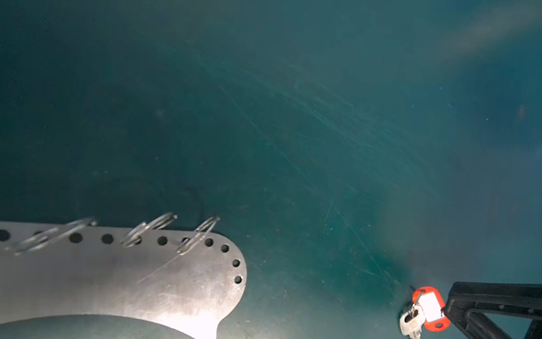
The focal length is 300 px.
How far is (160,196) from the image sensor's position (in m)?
0.142

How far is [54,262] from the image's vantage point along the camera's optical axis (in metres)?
0.124

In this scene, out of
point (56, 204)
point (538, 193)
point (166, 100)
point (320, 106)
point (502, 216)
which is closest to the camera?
point (56, 204)

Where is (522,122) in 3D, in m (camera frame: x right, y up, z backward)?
(0.273, 0.050, -0.305)

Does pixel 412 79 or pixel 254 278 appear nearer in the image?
pixel 254 278

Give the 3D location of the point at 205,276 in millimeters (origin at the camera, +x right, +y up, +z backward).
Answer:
(-31, -49, -146)

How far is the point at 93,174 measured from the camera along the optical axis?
0.132 m

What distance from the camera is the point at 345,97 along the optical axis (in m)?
0.192

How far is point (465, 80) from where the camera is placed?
254 millimetres

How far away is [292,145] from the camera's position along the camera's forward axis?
173 mm

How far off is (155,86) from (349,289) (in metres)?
0.150

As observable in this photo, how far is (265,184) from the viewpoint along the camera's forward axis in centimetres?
16.4

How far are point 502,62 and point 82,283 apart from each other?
1.192ft

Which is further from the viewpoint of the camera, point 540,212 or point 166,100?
point 540,212

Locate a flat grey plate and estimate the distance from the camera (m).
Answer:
(83, 283), 0.127 m

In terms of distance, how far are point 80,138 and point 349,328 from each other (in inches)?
6.79

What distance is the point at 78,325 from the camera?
12.4 centimetres

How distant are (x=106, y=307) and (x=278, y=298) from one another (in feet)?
0.263
